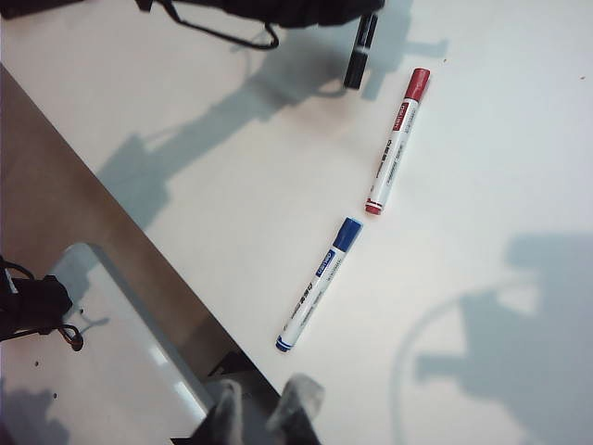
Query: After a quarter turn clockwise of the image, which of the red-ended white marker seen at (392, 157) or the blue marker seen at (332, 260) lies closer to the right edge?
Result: the red-ended white marker
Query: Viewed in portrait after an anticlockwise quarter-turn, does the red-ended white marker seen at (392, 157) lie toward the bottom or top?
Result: top
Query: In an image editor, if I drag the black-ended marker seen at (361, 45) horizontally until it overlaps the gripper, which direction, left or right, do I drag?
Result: left
